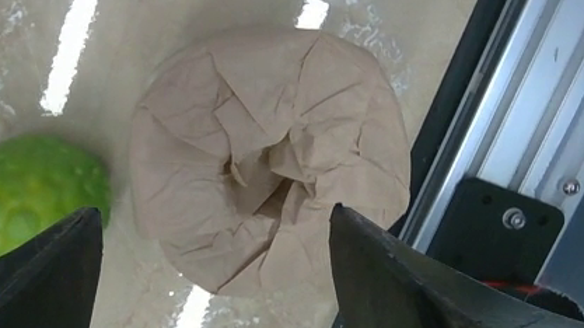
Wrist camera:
**Question:** Q: how far are the fingertips from the tan roll? Tell me briefly.
**Answer:** The tan roll is 6.5 cm away.

**Question:** How far would the fingers have to move in a straight line to touch the green fruit? Tell me briefly.
**Answer:** Around 13.0 cm, I'd say.

